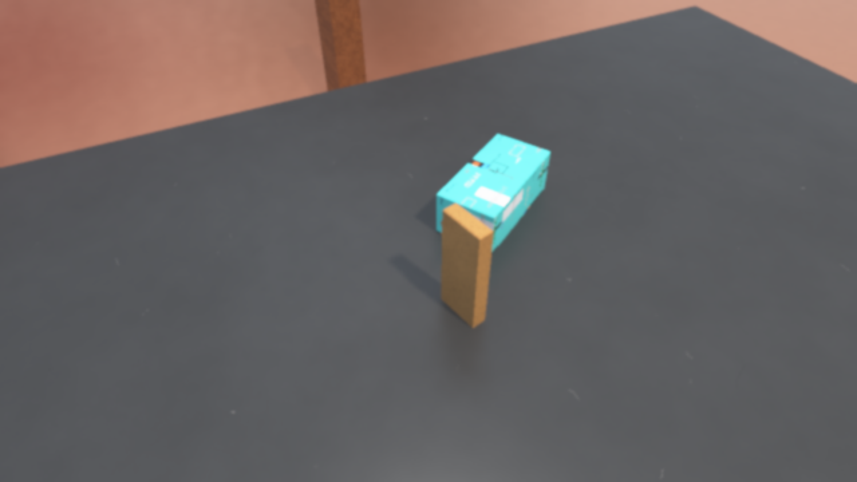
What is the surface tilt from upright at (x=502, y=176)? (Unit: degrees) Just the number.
90
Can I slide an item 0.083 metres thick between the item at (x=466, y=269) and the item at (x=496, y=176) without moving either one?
No
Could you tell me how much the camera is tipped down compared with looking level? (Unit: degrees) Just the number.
44
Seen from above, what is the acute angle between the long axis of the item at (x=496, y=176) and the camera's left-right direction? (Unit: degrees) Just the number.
57
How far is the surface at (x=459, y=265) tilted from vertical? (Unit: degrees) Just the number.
0
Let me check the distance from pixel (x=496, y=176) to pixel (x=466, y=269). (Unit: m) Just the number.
0.114
